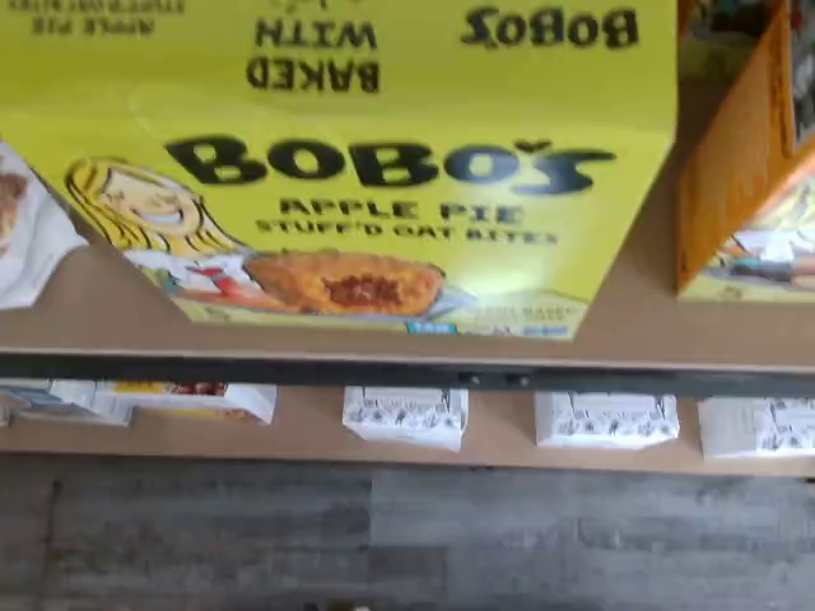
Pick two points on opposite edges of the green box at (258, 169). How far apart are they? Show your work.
Physical size ~ 15.5 cm
Endpoints: (31, 169), (659, 169)
Size in the image = 659 - 31 = 628 px
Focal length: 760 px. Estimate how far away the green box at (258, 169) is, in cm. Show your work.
Distance = focal length * physical size / size in the image = 760 * 15.5 / 628 = 18.8 cm
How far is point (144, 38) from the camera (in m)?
0.17
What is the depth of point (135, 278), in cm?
32.4
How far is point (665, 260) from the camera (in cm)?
31.2
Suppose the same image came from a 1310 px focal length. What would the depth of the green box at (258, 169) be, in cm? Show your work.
Distance = focal length * physical size / size in the image = 1310 * 15.5 / 628 = 32.3 cm
